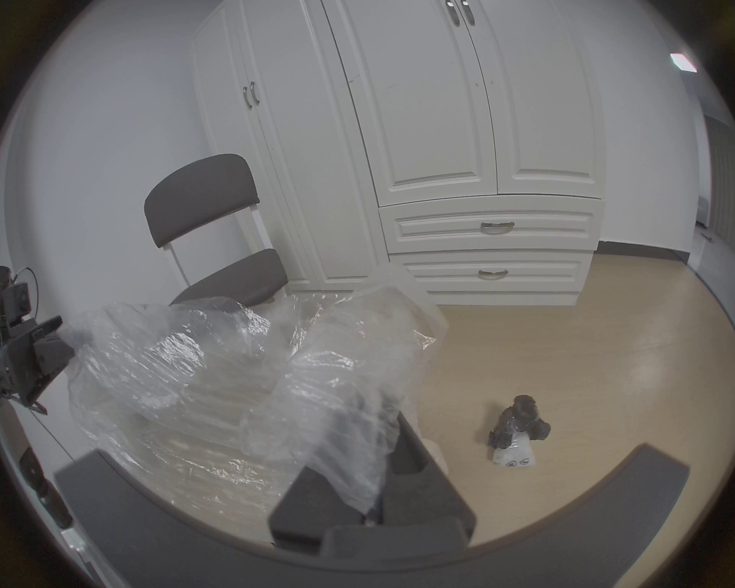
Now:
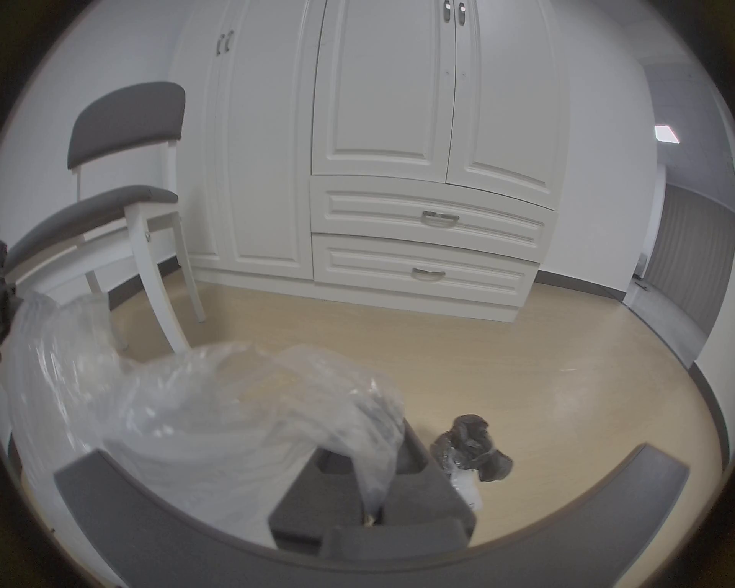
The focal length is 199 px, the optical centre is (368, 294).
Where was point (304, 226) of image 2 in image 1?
[380, 249]
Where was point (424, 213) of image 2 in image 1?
[482, 224]
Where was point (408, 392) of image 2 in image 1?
[483, 378]
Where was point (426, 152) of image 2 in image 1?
[475, 169]
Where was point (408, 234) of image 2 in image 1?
[471, 243]
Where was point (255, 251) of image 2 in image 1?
[340, 273]
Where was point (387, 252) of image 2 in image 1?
[455, 260]
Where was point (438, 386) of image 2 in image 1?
[506, 372]
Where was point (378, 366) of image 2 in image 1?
[458, 358]
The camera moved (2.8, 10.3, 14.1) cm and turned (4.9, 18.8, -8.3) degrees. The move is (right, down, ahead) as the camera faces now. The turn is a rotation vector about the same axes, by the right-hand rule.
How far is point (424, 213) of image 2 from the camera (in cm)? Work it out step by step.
In image 1: (482, 224)
Lens distortion: too large to triangulate
Depth: about 53.8 cm
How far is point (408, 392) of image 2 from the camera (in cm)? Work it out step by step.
In image 1: (483, 378)
Lens distortion: too large to triangulate
Depth: about 42.9 cm
